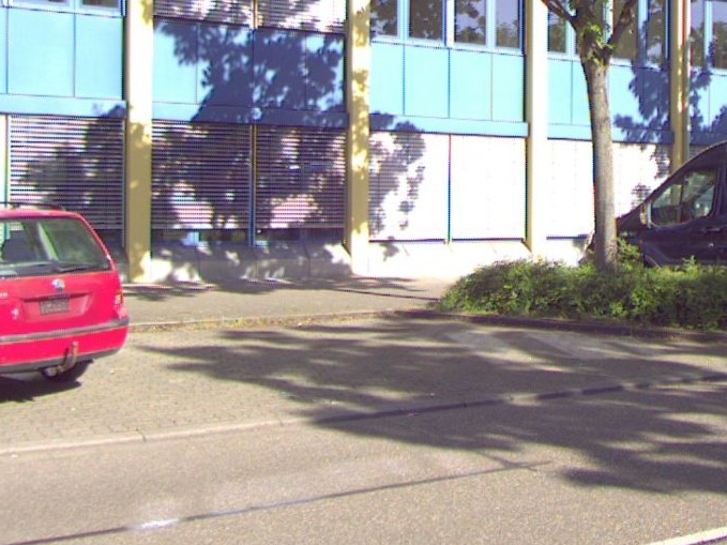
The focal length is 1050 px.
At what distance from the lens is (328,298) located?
14169 millimetres

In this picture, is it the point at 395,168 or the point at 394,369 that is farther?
the point at 395,168

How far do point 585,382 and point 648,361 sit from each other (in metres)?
1.28

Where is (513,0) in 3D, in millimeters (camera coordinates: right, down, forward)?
(3030, -5243, 20750)

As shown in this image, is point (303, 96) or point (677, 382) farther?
point (303, 96)

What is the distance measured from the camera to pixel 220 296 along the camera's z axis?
14.3 m

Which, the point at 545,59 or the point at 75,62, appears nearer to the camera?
the point at 75,62

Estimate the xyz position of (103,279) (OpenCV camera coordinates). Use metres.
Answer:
(-2.05, 0.05, 8.53)

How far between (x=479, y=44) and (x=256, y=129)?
5022 millimetres

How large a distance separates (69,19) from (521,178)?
9.11 metres

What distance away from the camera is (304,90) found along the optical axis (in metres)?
18.6

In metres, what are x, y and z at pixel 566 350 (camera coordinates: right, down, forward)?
(2.08, 0.76, 10.70)

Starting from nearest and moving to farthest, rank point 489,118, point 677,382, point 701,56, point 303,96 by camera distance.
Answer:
point 677,382
point 303,96
point 489,118
point 701,56

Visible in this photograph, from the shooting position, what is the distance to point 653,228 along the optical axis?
14314 millimetres

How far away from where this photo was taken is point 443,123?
65.3 ft

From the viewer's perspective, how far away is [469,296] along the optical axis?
1381 centimetres

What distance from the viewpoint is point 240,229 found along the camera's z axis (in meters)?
20.0

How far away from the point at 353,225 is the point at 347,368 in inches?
377

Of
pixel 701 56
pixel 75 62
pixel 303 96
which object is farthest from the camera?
pixel 701 56

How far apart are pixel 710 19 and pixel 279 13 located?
45.0 ft

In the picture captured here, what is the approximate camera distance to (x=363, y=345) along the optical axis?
10921 millimetres

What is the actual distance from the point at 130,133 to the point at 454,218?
6.45 meters

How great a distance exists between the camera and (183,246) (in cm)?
1759
